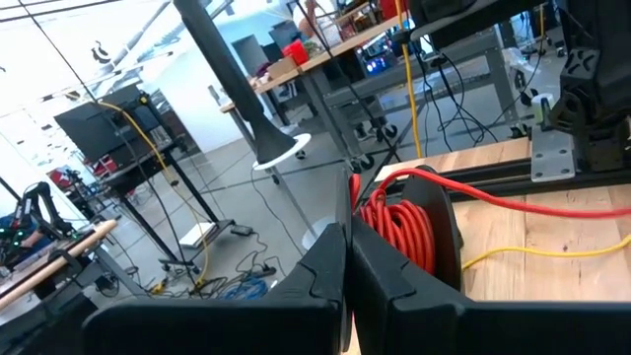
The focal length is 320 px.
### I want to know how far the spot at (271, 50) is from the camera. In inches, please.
About 176.4 in.

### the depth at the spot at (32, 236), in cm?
About 200.7 cm.

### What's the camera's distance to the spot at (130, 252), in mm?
About 3575 mm.

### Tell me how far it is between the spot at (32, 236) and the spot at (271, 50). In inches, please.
About 137.6 in.

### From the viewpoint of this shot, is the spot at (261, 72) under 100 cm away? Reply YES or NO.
NO.

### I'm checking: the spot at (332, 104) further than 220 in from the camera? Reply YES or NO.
NO.

